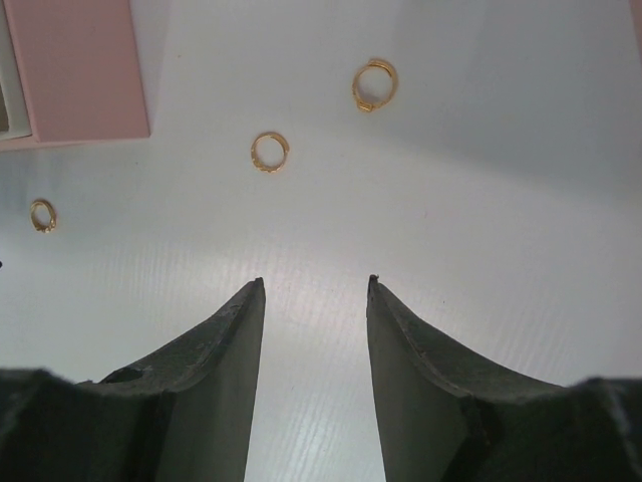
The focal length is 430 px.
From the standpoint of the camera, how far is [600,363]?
0.22 m

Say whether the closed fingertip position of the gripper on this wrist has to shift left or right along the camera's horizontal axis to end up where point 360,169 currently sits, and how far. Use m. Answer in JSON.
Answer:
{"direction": "right", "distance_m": 0.023}

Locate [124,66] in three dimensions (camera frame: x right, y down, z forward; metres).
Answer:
(-0.108, -0.096, 0.236)

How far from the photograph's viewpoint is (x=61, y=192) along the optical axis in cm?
28.5

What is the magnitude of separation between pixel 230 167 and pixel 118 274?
0.11m

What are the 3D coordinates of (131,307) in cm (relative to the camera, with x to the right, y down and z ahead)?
(-12.8, 4.5, 29.2)

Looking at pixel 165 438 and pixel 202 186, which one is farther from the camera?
pixel 202 186

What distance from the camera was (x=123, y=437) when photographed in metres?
0.05

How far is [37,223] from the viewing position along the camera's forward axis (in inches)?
11.67

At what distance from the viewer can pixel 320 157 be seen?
23.1 centimetres

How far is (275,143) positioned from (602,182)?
16.2 centimetres

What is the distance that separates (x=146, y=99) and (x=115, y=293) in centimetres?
13.1

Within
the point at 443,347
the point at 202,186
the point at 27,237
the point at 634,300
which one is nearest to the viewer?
the point at 443,347

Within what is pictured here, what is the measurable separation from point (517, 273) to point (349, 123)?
115mm

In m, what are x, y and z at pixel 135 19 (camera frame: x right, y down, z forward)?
(-0.104, -0.124, 0.240)

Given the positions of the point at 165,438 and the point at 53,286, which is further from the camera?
the point at 53,286

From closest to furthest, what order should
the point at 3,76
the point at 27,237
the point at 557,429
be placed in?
the point at 557,429 < the point at 3,76 < the point at 27,237

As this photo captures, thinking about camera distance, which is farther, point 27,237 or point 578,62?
point 27,237

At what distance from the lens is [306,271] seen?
0.820 feet

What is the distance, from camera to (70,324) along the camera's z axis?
12.28 inches

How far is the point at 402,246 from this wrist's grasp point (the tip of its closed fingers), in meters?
0.10

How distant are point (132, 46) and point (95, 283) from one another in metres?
0.16

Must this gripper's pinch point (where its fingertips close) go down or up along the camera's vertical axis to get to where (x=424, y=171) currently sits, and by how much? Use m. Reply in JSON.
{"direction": "up", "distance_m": 0.052}

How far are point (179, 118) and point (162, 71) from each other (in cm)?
2.7

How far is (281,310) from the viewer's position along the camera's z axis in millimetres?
261

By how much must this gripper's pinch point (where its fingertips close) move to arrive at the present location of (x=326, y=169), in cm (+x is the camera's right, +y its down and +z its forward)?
(0.5, -5.5, 8.3)

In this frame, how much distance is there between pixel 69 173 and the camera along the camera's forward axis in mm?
279
